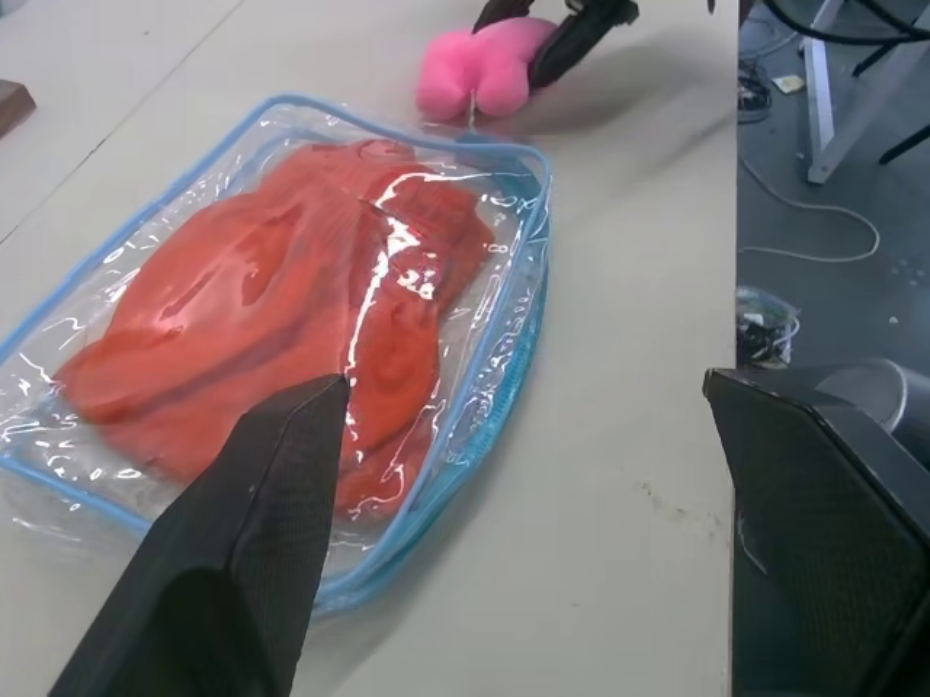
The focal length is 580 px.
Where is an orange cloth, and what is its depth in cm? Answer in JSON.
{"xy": [330, 269], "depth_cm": 24.6}
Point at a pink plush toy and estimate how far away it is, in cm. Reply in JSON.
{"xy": [486, 64], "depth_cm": 34.2}
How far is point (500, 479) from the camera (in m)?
0.239
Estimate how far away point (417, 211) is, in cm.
27.4
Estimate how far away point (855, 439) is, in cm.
6.8
